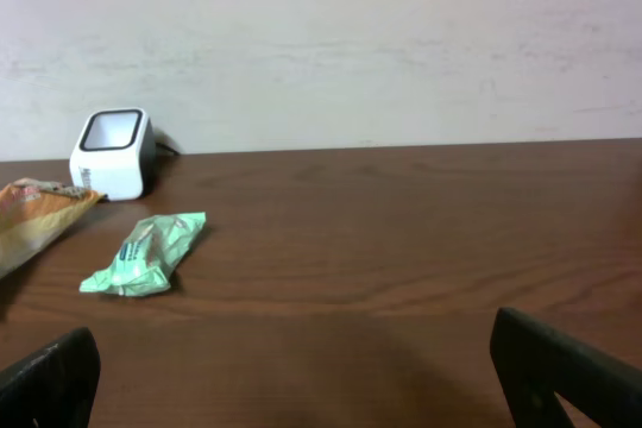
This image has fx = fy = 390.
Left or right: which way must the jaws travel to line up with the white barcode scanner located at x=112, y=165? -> left
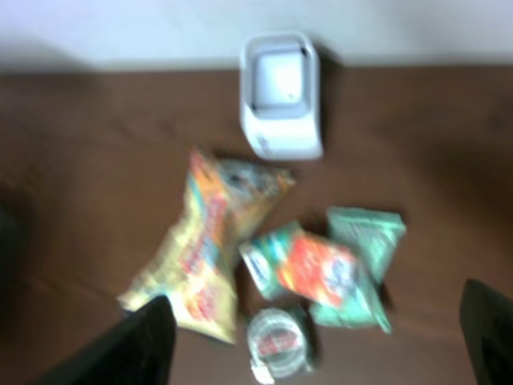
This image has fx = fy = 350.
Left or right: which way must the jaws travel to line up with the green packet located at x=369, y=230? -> right
